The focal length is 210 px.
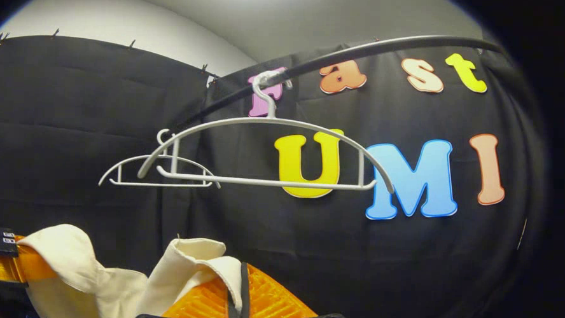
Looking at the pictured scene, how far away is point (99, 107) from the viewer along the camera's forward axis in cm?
65.3

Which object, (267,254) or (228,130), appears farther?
(228,130)

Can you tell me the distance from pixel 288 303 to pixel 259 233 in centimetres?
73.8

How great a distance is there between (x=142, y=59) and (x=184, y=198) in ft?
3.311

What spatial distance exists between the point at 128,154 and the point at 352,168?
97.6 centimetres

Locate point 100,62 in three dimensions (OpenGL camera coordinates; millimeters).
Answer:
(-930, 660, -653)

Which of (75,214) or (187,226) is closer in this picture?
(75,214)

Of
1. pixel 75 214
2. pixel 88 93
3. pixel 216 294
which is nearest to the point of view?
pixel 216 294

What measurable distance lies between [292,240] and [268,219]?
0.139 m

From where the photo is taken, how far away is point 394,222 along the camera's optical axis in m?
0.588

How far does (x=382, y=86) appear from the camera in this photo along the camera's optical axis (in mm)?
773

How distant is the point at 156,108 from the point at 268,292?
45.15 inches

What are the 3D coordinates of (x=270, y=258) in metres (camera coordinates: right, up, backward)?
(-0.033, -0.439, -0.709)

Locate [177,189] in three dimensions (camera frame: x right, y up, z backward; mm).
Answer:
(-530, -169, -921)

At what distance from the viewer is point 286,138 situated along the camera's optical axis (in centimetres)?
91.9

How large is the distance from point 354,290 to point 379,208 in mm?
331

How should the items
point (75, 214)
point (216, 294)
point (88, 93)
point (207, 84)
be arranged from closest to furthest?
point (216, 294) → point (75, 214) → point (88, 93) → point (207, 84)

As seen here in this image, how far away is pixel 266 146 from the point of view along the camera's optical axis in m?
0.951

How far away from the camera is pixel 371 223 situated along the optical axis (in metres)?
0.612

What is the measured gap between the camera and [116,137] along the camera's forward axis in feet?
2.333

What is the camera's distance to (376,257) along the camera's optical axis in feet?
1.828

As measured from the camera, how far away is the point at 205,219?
90.8 centimetres
